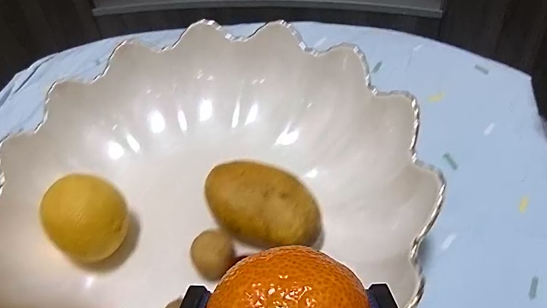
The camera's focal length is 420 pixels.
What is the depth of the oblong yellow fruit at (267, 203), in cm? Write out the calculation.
True size ≈ 6.4 cm
Edge pixels: (207, 203), (316, 203)
Size in the image = 316 − 207 = 109 px
Depth = focal length × true size / size in the image = 420 × 6.4 / 109 = 24.7 cm
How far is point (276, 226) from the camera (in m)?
0.236
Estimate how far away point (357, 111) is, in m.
0.271
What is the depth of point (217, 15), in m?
0.622
